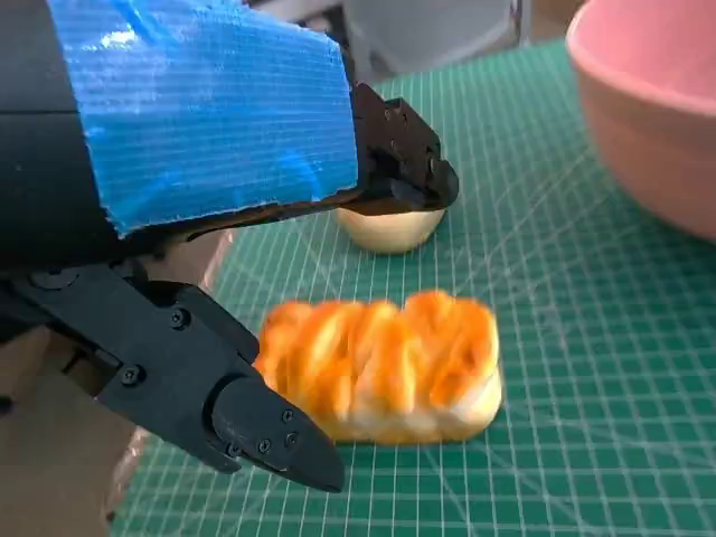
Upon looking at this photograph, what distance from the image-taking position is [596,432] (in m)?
0.169

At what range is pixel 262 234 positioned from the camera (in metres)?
0.326

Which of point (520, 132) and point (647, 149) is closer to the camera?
point (647, 149)

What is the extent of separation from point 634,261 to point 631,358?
2.27 inches

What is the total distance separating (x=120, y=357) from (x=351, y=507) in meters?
0.137

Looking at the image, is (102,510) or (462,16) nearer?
(102,510)

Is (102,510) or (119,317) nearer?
(119,317)

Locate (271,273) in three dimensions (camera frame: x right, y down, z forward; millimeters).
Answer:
(-57, 2, 292)

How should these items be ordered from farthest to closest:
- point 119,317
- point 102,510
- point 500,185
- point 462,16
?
point 462,16
point 500,185
point 102,510
point 119,317

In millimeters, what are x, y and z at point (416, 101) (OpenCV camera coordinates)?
(55, -155, 399)

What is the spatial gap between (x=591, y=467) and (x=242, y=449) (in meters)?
0.138

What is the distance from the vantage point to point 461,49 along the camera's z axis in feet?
3.316

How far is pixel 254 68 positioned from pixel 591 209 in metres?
0.236

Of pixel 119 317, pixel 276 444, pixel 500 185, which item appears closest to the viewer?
pixel 119 317

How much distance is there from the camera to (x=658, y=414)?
0.167 metres

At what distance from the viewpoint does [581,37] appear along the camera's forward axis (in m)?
0.209

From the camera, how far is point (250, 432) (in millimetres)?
89

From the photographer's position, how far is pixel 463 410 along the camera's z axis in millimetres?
157

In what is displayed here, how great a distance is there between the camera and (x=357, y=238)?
0.277 m

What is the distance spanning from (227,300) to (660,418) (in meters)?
0.237

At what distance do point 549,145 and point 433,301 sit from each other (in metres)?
0.185

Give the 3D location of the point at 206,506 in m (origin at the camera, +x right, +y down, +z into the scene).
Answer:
(-0.067, 0.105, 0.194)

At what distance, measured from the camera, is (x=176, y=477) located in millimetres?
208
